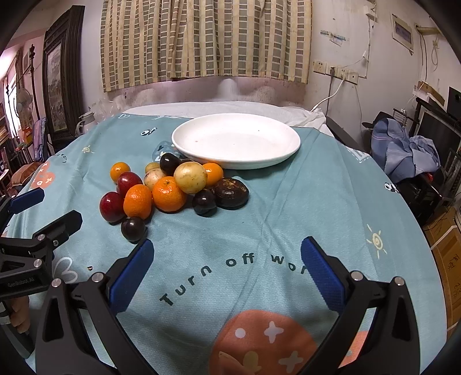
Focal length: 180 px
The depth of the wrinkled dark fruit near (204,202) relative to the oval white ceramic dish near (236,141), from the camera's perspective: closer.
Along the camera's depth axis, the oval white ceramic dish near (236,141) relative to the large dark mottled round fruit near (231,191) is farther.
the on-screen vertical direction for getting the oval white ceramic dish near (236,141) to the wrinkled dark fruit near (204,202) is down
